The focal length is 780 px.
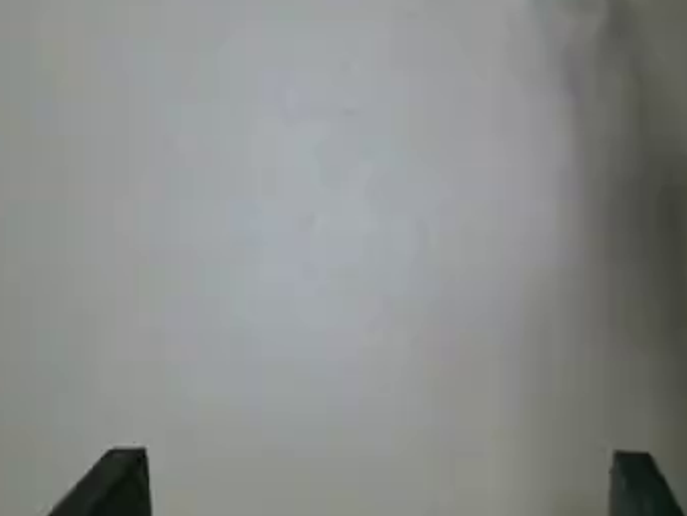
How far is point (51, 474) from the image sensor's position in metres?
0.711

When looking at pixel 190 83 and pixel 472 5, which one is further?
pixel 190 83

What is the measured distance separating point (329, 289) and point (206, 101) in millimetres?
171

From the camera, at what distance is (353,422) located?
658 millimetres

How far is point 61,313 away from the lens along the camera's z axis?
2.169ft

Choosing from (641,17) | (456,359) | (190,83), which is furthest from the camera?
(456,359)

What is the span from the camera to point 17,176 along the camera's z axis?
0.628 metres

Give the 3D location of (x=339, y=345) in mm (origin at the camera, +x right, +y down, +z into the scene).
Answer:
(-2, 70, 638)

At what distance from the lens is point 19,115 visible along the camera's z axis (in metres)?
0.611

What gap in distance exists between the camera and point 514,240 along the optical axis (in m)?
0.589

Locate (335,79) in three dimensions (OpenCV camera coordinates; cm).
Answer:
(-0.5, -13.0, 56.8)

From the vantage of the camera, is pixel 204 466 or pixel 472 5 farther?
pixel 204 466

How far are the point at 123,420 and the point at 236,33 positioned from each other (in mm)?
337

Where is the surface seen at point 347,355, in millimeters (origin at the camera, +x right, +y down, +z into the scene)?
(5, 78, 640)

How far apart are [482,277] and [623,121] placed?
15.8 cm

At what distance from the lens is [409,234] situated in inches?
23.61

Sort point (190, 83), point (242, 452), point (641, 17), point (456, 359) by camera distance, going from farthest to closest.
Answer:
point (242, 452), point (456, 359), point (190, 83), point (641, 17)

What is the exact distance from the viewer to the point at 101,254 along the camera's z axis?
639mm

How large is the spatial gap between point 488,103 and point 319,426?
30.0 cm

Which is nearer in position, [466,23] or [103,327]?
[466,23]

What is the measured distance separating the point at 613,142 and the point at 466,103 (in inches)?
4.41

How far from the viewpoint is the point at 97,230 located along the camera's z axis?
0.633 metres

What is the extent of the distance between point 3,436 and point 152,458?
5.05 inches
